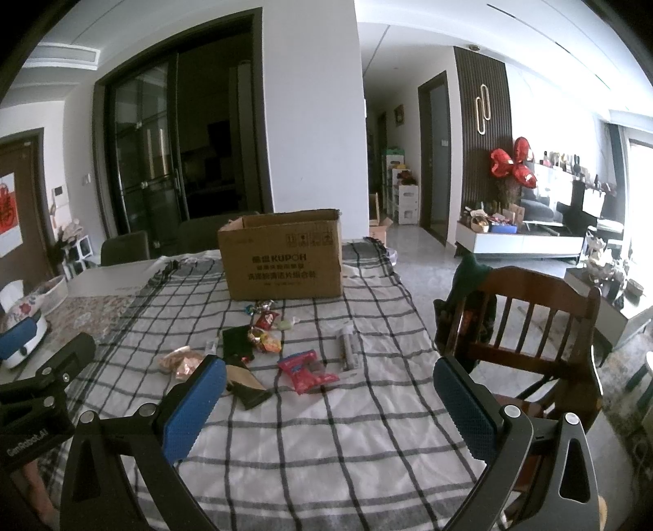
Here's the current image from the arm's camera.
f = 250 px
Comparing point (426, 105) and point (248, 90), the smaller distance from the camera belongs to point (248, 90).
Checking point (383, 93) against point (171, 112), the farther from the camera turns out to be point (383, 93).
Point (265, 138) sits one hundred twenty-eight centimetres from the camera.
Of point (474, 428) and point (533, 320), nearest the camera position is point (474, 428).
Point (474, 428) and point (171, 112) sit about two hundred six centimetres from each other.
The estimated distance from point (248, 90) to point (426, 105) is two hundred fifty-seven centimetres.
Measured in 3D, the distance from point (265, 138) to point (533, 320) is two hundred twenty centimetres.
